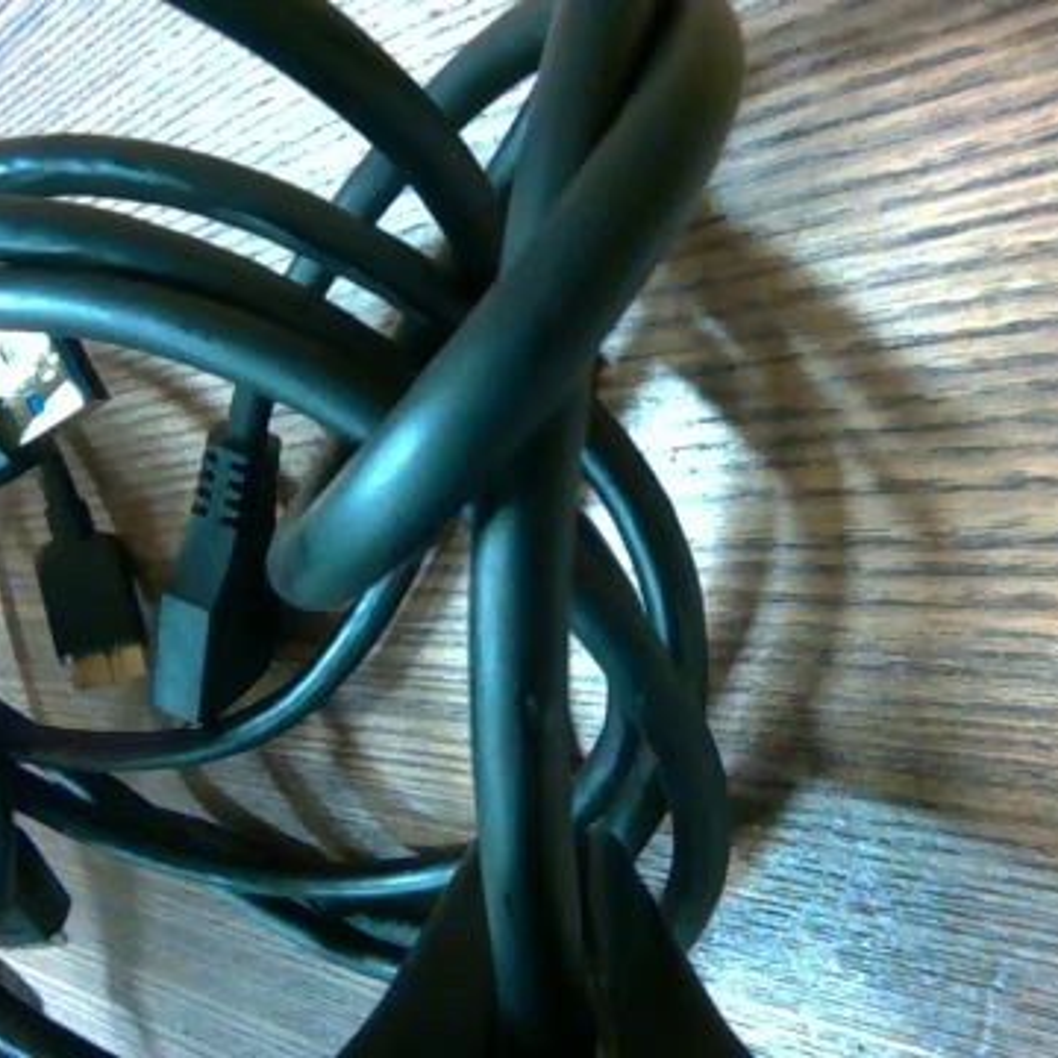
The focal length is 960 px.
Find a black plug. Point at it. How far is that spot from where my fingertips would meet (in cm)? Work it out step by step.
Where the fingertips would meet: pixel (550, 876), depth ≈ 9.5 cm
Black plug: pixel (86, 586), depth ≈ 16.7 cm
Ahead = object depth - fingertip depth = 16.7 - 9.5 = 7.2 cm
Right of the fingertips ≈ -8.2 cm
Down from the fingertips ≈ -2.4 cm
Distance = √(ahead² + right² + down²) = √(7.2² + (-8.2)² + (-2.4)²) = 11.2 cm
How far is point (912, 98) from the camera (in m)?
0.084
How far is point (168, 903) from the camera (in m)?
0.191
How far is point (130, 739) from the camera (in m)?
0.150
